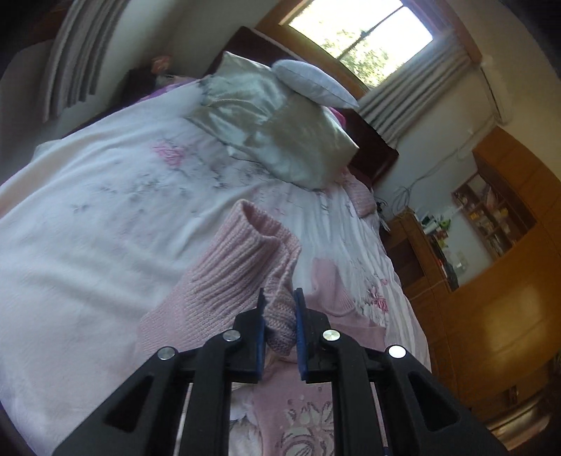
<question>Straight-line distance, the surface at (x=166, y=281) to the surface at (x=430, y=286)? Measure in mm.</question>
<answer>2278</answer>
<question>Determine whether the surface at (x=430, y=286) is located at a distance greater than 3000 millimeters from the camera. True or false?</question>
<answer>False</answer>
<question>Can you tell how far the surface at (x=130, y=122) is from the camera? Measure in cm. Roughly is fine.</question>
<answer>44</answer>
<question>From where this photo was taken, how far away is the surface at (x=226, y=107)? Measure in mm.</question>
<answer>728</answer>
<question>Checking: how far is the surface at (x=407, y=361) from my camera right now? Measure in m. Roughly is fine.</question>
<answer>0.06</answer>
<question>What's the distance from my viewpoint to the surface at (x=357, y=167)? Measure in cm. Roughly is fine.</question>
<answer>185</answer>
